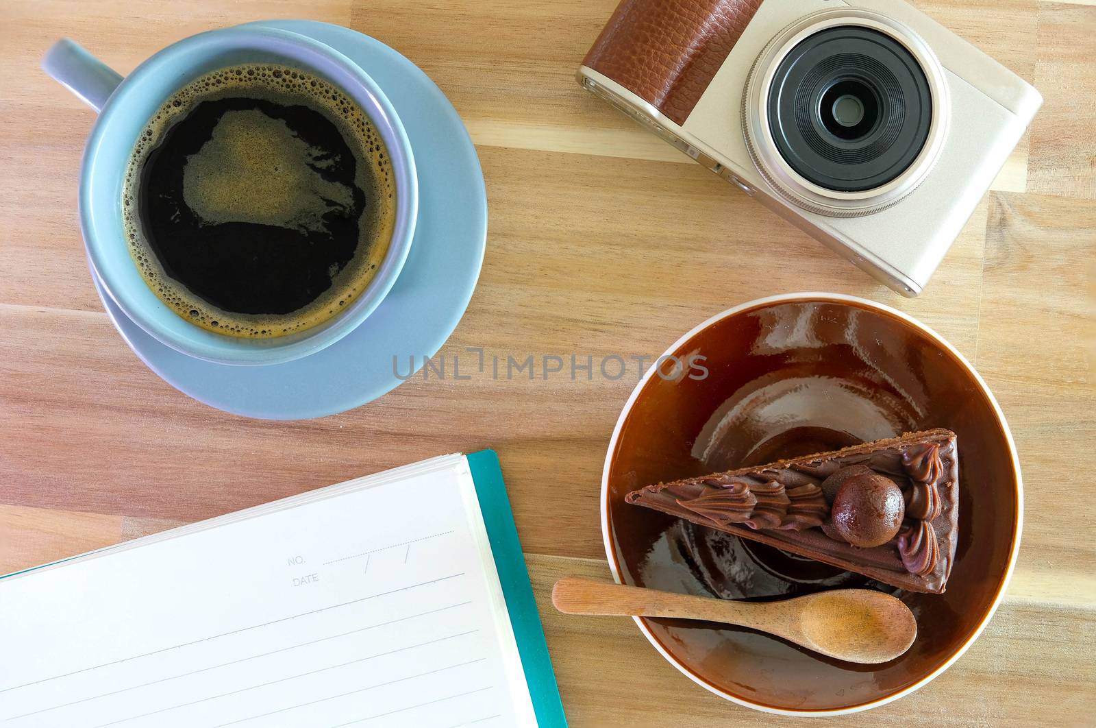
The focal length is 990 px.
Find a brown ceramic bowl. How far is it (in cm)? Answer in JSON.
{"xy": [789, 415], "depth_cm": 33.5}
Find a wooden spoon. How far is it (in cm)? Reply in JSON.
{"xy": [785, 617], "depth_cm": 31.7}
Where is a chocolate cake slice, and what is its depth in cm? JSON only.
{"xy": [838, 506], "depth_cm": 29.9}
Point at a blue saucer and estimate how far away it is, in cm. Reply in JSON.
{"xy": [408, 297], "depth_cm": 31.2}
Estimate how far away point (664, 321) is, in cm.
34.7
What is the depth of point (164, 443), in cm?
35.4
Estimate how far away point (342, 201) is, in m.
0.307
